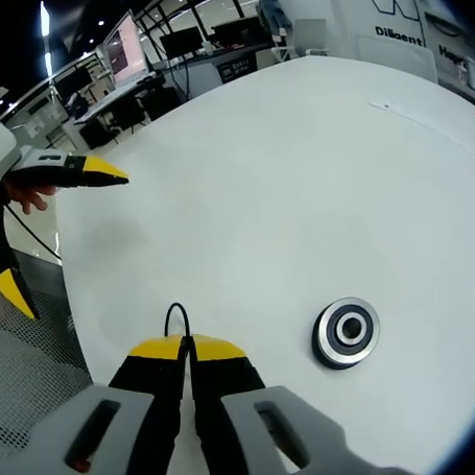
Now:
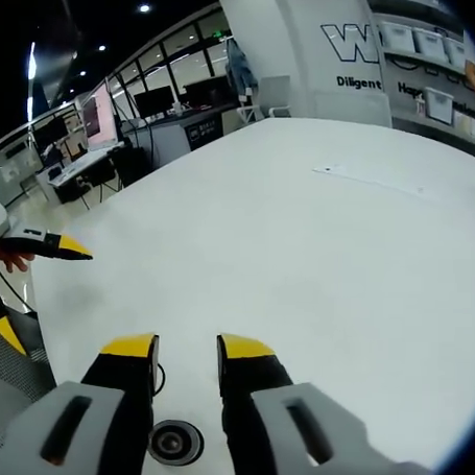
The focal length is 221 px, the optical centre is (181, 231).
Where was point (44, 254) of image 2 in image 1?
[66, 183]
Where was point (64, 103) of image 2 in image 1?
[84, 54]
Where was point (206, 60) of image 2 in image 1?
[234, 3]
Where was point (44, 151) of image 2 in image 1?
[68, 102]
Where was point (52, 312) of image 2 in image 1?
[79, 256]
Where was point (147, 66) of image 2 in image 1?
[170, 10]
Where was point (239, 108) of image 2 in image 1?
[273, 47]
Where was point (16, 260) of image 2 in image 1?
[33, 198]
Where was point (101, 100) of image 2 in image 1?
[126, 33]
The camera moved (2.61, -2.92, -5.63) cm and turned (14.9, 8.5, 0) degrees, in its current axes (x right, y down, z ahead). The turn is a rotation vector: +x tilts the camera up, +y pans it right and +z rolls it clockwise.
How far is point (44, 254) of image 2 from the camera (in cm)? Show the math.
Same point in image 1: (66, 183)
Lens distortion: too large to triangulate
Depth: about 24.9 cm
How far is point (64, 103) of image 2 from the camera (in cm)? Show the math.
Same point in image 1: (84, 54)
Lens distortion: too large to triangulate
Depth: about 455.1 cm
